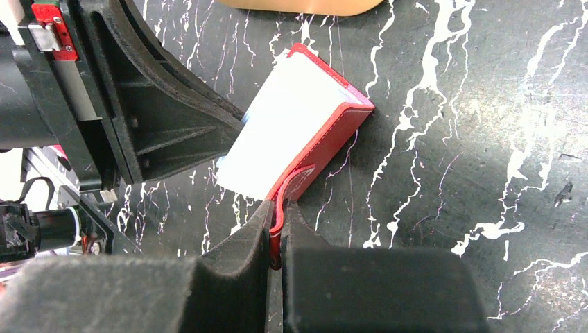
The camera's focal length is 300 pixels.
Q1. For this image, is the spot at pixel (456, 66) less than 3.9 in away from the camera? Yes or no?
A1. No

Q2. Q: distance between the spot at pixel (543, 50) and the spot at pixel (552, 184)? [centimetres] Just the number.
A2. 7.0

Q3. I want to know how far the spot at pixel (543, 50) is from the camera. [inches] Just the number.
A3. 6.1

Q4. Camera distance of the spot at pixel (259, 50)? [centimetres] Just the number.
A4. 26.5

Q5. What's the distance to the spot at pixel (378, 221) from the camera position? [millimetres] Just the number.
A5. 207

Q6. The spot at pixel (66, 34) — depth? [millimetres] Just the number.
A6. 111

